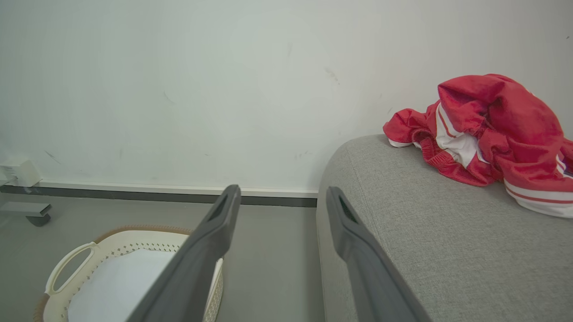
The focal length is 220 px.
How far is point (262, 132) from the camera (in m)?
0.62
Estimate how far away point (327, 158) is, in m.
0.66
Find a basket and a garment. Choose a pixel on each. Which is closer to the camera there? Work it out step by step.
Basket: pixel (130, 238), depth ≈ 50.3 cm
Garment: pixel (486, 133), depth ≈ 26.5 cm
Comparison: 26.5 < 50.3
Closer to the camera: garment
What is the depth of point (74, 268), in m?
0.55
